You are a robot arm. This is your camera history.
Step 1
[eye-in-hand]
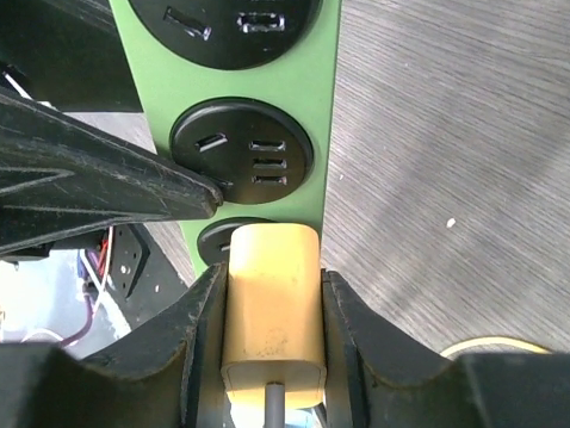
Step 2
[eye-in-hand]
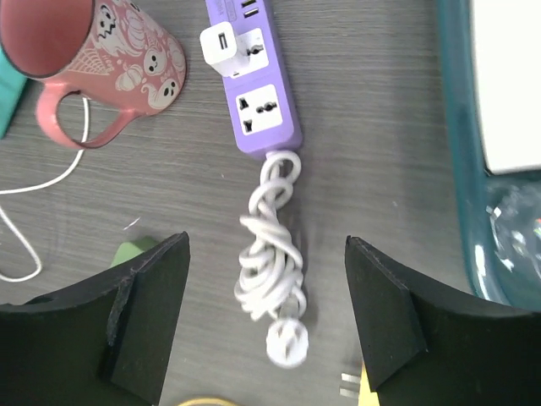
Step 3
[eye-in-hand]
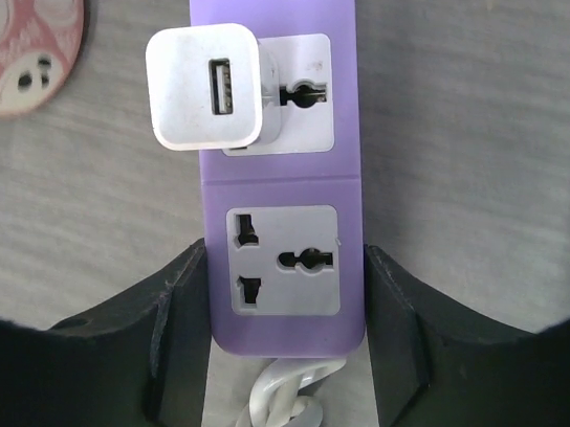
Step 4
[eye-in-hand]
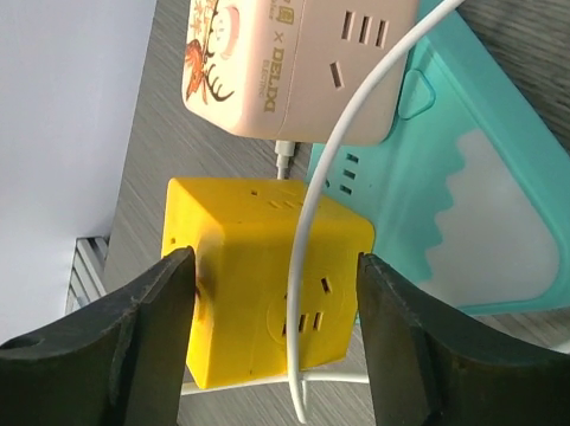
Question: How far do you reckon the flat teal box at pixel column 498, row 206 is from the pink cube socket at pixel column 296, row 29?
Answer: 0.072 m

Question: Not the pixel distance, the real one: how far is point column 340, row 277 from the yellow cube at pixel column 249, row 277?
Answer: 0.034 m

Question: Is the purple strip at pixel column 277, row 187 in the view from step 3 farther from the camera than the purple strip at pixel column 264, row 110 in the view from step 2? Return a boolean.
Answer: False

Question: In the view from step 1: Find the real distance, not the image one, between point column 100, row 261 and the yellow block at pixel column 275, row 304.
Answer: 0.456 m

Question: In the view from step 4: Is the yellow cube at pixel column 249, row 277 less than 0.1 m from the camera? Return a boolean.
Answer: False

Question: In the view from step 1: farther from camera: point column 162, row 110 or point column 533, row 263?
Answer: Point column 533, row 263

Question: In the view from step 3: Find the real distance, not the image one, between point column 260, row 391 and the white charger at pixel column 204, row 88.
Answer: 0.101 m

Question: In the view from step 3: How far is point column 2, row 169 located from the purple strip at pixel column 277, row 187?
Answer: 0.140 m

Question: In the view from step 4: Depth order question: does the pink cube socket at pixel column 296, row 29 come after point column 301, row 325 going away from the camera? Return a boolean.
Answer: False

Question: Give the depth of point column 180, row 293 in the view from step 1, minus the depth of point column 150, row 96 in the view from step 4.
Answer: 0.063 m

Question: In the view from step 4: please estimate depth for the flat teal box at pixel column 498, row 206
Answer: 0.123 m

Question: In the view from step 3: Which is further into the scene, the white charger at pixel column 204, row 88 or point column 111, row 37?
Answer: Point column 111, row 37

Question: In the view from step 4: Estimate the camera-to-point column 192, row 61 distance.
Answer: 0.151 m

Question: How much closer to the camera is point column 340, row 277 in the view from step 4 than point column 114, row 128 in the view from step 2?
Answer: 0.126 m

